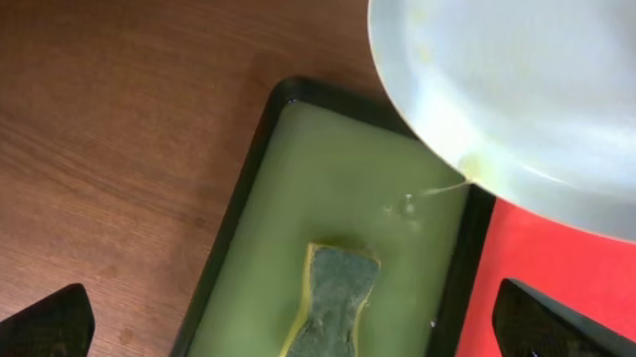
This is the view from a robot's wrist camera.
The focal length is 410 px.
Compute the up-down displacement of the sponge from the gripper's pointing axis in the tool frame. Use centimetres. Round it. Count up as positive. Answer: -18
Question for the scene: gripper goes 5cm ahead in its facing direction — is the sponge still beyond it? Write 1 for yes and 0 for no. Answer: 1
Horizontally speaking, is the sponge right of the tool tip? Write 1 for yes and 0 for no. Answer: 1
